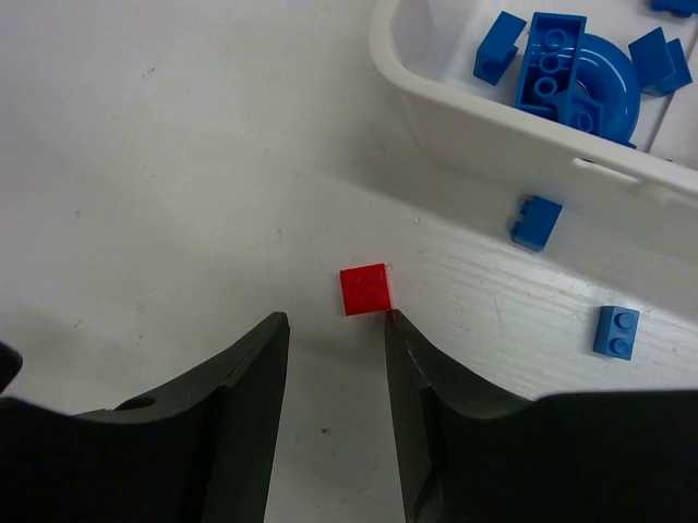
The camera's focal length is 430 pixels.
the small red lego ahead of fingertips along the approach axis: 0.009 metres.
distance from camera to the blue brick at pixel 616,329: 0.131 metres.
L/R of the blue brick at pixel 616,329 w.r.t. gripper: Right.
